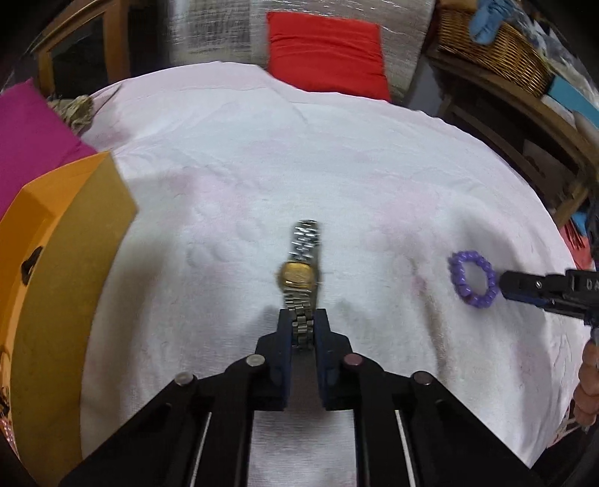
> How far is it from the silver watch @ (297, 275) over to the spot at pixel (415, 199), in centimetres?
14.3
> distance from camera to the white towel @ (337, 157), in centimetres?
22.7
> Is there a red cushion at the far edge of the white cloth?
Yes, there is a red cushion at the far edge of the white cloth.
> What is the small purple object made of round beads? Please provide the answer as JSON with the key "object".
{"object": "bracelet"}
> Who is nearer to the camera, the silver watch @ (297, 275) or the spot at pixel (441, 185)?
silver watch @ (297, 275)
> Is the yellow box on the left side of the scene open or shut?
It is open.
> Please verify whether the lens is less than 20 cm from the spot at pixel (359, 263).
yes
